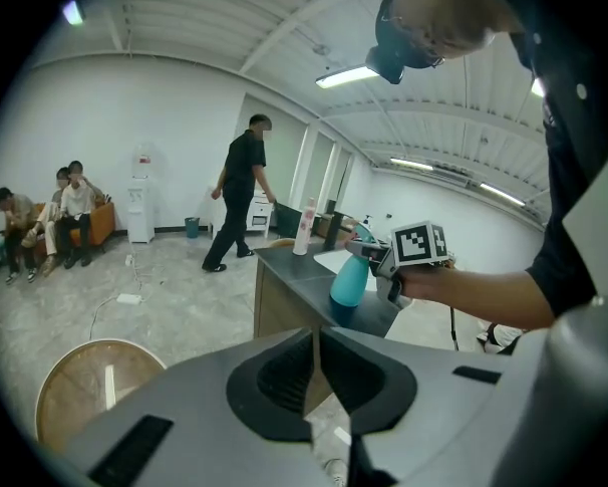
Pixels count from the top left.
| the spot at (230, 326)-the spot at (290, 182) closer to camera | the spot at (230, 326) |
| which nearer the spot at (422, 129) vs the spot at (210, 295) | the spot at (210, 295) |
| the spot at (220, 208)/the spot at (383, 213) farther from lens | the spot at (383, 213) |
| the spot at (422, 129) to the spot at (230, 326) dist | 4.0 m |
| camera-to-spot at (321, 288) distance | 0.4 m |
